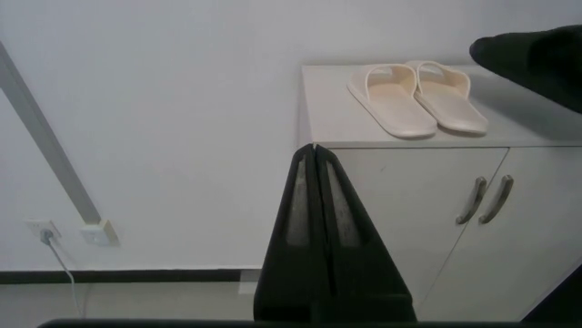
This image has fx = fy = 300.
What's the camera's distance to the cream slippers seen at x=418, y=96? Looks like 35.3 cm.
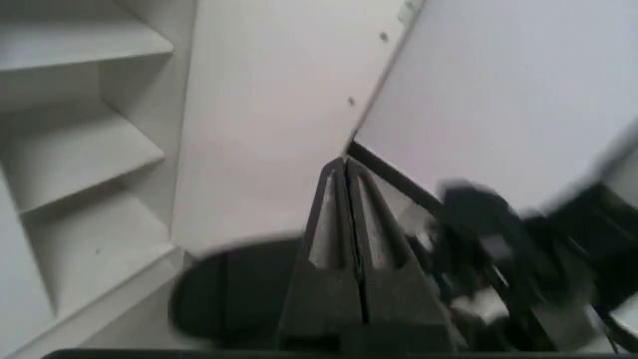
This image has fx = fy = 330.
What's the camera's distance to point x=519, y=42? Looks like 91.3 cm.
